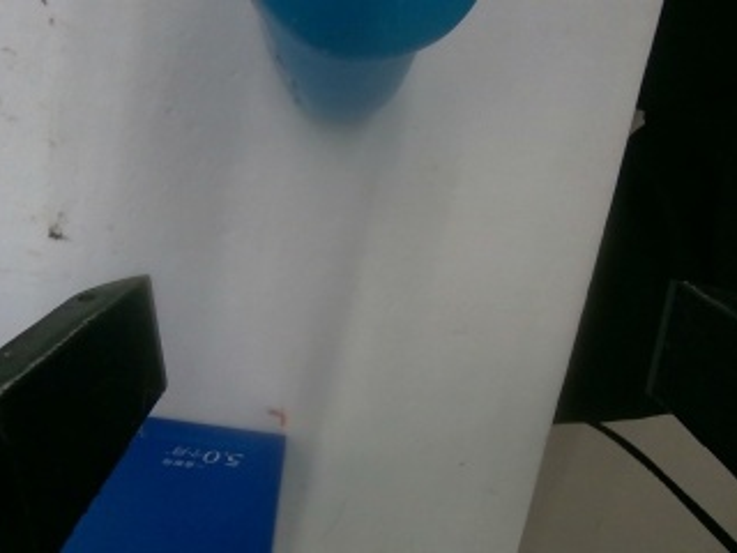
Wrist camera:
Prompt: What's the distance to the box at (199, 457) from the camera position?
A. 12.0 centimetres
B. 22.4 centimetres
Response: B

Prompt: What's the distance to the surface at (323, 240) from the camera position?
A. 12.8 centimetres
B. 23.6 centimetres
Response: B

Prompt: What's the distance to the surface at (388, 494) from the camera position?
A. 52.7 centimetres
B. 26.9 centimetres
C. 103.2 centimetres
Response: B

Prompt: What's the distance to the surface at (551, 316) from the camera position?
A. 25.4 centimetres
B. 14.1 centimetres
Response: A

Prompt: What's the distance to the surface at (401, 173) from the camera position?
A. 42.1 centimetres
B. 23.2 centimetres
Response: B

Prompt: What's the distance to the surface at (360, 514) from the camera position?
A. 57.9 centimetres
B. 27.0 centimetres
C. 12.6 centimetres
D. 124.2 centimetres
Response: B

